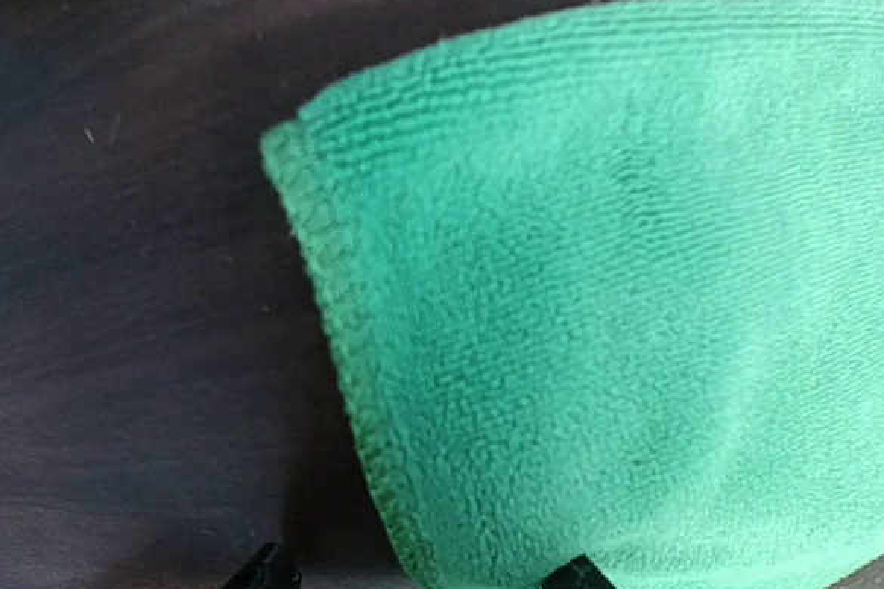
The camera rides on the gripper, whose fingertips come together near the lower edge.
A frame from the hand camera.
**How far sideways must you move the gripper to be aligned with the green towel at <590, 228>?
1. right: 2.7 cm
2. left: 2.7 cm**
1.

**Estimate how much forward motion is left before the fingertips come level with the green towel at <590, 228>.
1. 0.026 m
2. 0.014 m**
2.

